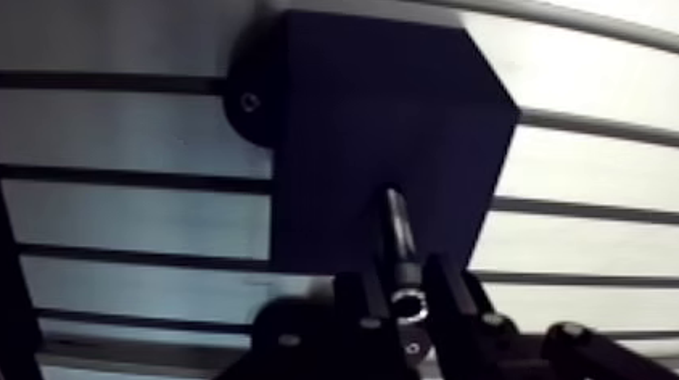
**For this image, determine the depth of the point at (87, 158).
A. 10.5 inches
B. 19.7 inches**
A

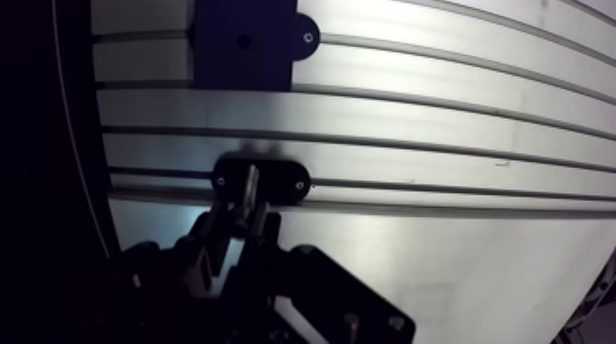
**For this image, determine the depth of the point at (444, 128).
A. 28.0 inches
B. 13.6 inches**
B

